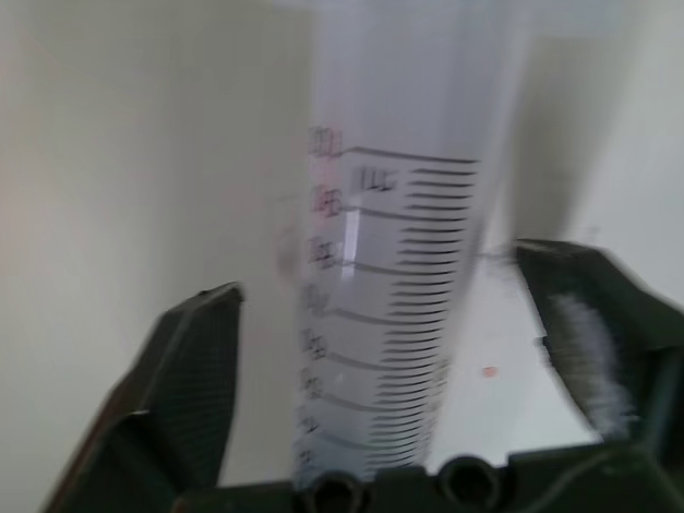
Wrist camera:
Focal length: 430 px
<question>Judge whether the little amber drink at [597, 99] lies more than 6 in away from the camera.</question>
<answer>little amber drink not found</answer>
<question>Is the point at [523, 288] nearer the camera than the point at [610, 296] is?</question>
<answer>no</answer>
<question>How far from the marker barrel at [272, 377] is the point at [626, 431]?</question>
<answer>not visible</answer>
